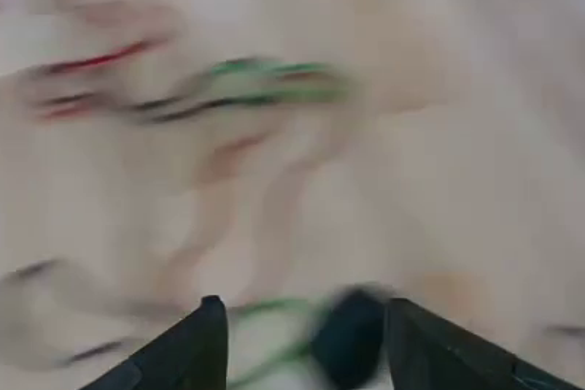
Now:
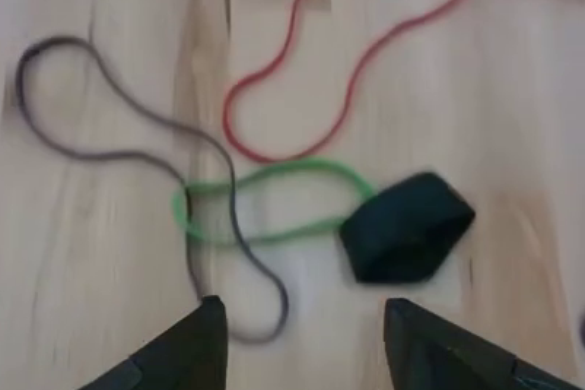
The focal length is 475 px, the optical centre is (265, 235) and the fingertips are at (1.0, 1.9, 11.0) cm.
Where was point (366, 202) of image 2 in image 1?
[326, 320]
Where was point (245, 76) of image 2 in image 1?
[178, 251]
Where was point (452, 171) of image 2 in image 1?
[382, 275]
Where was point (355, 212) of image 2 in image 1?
[318, 332]
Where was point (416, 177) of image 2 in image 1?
[355, 291]
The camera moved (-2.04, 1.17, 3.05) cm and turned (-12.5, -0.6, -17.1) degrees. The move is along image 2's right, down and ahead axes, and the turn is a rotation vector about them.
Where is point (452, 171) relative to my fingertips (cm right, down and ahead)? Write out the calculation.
Same point in image 1: (382, 275)
Lens distortion: small
Without the rotation = (382, 275) rotated by (12.5, 0.6, 17.1) degrees = (385, 206)
Disparity in x = 385 - 452 = -67 px
Pixels from centre = 385 - 265 = 120 px
Depth = (focal length * move right - pixels from centre * move ahead) / disparity = (475 * (-2.04) - 120 * 3.05) / (-67) = (-969 - 366) / (-67) = -1335 / (-67) = 19.9 cm
Right of the camera = (x - centre x) * depth / focal length = (452 - 265) * 19.9 / 475 = 7.8 cm
Down from the camera = (y - centre y) * depth / focal length = (171 - 235) * 19.9 / 475 = -2.7 cm
Offset = (right, down, depth) - fingertips = (7.8, -2.7, 19.9) - (1.0, 1.9, 11.0) = (6.8, -4.6, 8.9) cm
Is that point where the fingertips would close? no
